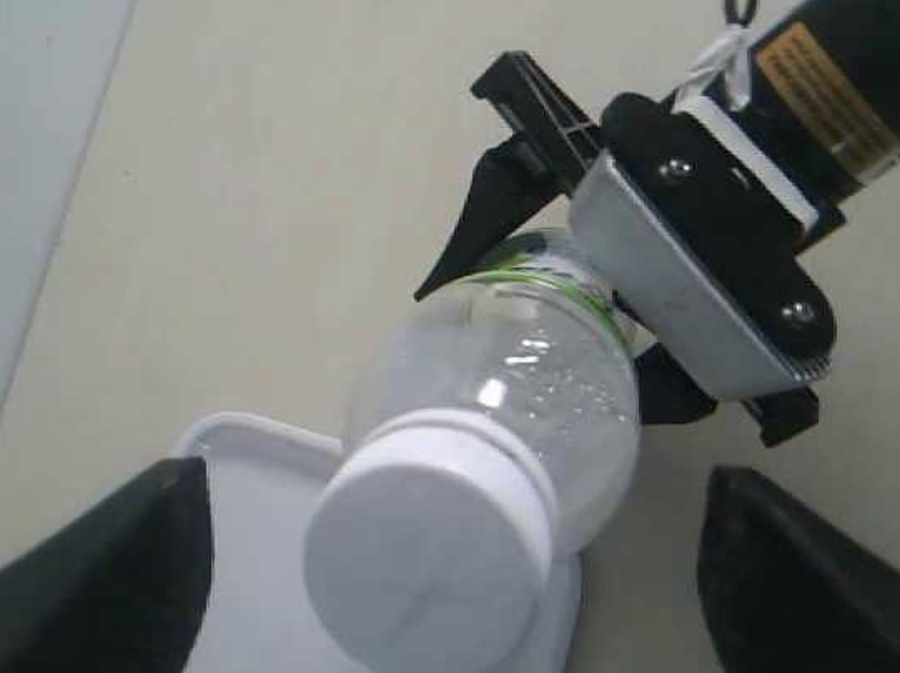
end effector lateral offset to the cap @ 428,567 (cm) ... left by 0.6
